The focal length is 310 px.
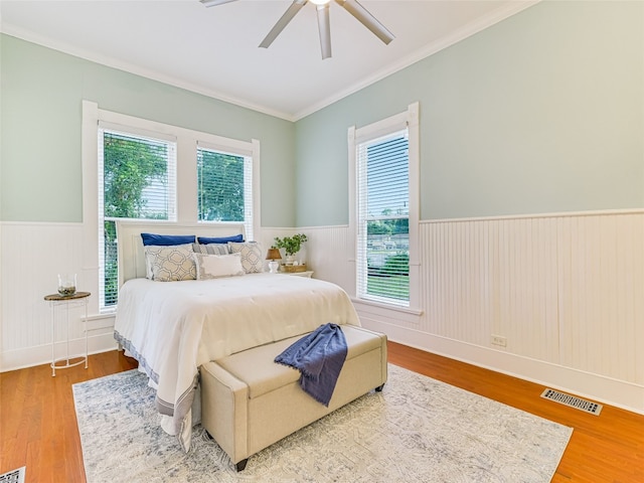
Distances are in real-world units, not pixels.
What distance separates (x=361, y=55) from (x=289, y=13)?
1372 mm

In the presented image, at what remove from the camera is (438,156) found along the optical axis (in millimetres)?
3186

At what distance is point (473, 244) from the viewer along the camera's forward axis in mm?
2918

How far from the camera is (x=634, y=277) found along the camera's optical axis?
6.93ft

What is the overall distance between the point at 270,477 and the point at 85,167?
11.1 feet

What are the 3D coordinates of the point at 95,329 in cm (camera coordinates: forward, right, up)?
(325, -239, -93)

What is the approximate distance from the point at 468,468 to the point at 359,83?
3961 mm

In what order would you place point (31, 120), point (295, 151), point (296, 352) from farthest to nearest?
point (295, 151), point (31, 120), point (296, 352)

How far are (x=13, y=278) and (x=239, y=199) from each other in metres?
2.51

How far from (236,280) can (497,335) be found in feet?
8.14

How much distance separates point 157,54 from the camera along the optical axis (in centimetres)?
329

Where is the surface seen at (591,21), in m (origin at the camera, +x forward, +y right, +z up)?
(2.27, 1.99, 1.62)

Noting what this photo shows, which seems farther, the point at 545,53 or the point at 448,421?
the point at 545,53

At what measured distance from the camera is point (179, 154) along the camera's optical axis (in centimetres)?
386

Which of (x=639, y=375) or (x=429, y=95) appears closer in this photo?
(x=639, y=375)

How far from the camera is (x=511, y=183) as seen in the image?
2686 millimetres

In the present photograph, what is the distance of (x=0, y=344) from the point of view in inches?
110

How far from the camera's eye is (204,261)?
323 centimetres

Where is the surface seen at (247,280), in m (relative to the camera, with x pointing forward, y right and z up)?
(3.04, -0.74, -0.38)

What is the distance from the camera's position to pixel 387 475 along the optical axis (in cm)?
155

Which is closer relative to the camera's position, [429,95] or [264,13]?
[264,13]

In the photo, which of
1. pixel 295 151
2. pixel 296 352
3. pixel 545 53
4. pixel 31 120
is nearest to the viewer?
pixel 296 352

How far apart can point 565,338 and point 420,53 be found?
3.02 m
